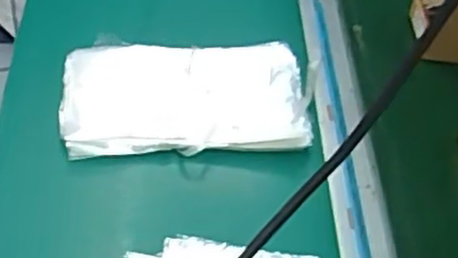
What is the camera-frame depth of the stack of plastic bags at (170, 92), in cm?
67.2
